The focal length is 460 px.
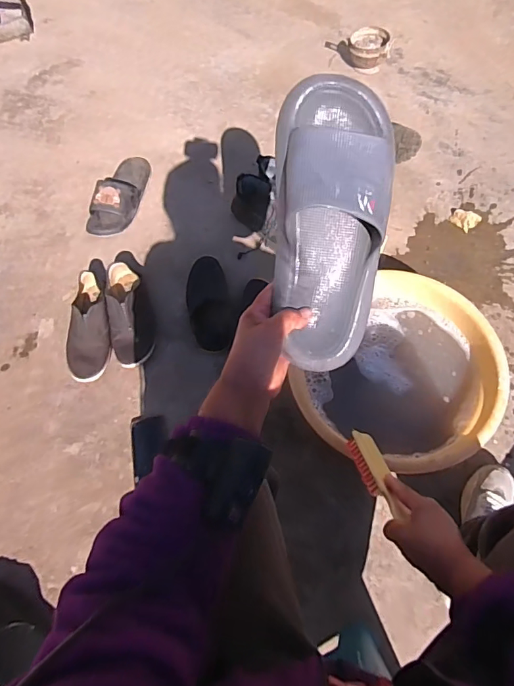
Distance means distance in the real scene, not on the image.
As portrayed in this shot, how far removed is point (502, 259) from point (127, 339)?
38.08 inches

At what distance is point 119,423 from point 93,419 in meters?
0.069

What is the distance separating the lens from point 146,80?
158.3 cm

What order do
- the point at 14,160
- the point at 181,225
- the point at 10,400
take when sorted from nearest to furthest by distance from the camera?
the point at 10,400 → the point at 181,225 → the point at 14,160

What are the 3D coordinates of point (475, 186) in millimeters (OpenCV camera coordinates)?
(628, -451, 1252)

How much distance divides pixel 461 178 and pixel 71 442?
123.8cm

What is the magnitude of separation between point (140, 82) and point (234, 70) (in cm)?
34.7

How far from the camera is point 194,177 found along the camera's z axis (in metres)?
1.345

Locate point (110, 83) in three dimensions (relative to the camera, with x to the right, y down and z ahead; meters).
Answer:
(-0.543, -0.967, 1.615)

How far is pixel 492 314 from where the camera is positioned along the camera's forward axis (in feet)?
3.539

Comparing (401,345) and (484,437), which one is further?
(401,345)

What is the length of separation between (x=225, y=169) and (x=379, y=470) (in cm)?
104.2

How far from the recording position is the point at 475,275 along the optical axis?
1136mm

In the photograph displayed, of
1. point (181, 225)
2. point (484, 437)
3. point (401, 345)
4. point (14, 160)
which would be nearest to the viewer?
point (484, 437)

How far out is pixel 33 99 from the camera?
63.75 inches

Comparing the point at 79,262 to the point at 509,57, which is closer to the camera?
the point at 79,262

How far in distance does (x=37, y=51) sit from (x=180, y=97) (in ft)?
2.404

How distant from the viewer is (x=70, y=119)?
1550 mm

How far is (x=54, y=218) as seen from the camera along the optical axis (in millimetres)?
1350

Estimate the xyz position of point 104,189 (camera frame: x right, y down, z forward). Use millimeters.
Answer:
(-428, -436, 1255)

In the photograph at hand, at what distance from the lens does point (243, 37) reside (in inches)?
66.34

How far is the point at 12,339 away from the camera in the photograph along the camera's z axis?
1.178 meters
